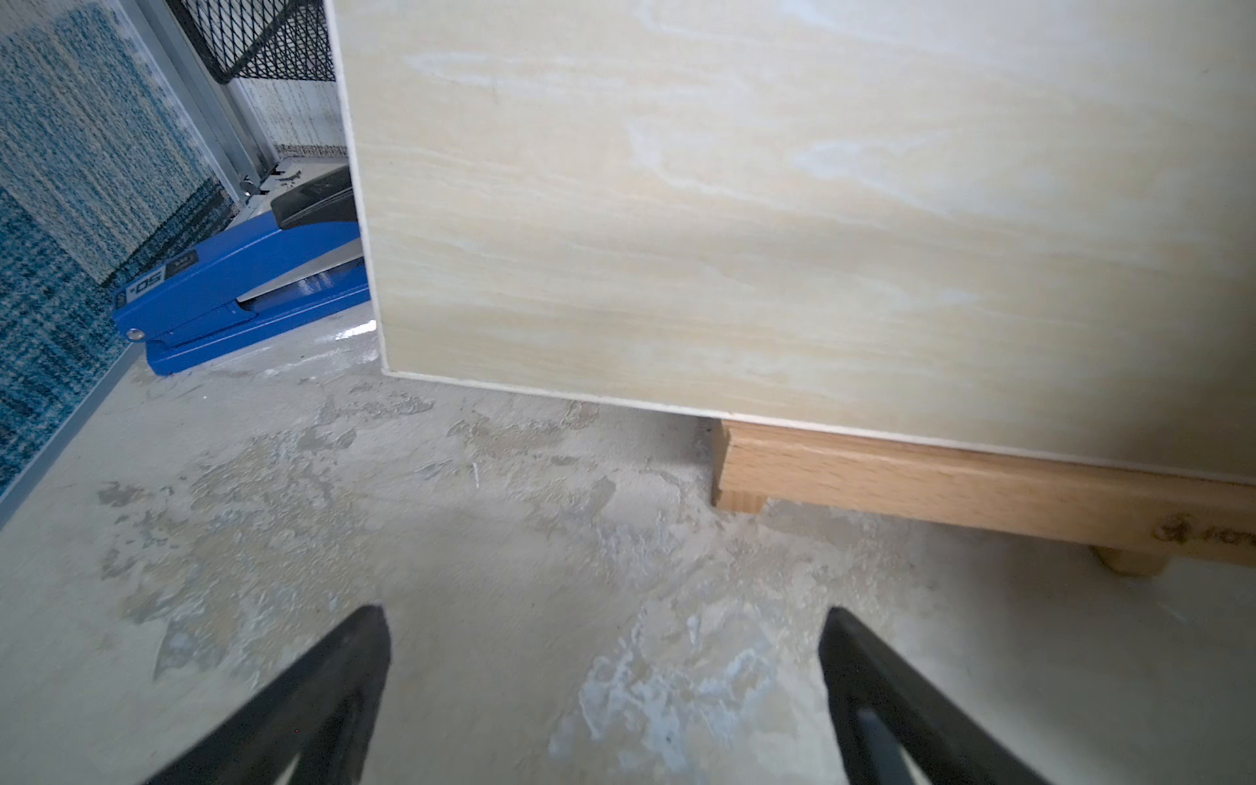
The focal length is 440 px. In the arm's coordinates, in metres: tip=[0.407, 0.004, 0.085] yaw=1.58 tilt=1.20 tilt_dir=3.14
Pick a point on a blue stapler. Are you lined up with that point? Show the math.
Blue stapler: at (243, 286)
Where the gripper would land if it went straight down: (601, 690)
Gap right in the picture ≈ -0.184 m
Gap up in the picture ≈ 0.159 m
Picture right, in the arm's axes = (cos(yaw), sin(yaw)) = (cos(1.58), sin(1.58)) = (-0.009, 1.000)
Picture up, in the arm's axes = (-sin(yaw), cos(yaw)) = (-1.000, -0.009)
Move = gap right × picture right + gap up × picture up = -0.184 × (-0.009, 1.000) + 0.159 × (-1.000, -0.009) = (-0.157, -0.185) m
Goal = tip + move = (0.407, 0.004) + (-0.157, -0.185) = (0.250, -0.181) m
Length of the move = √((-0.157)² + (-0.185)²) = 0.243 m
Lined up (within 0.02 m)? 0.243 ≥ 0.02, so no
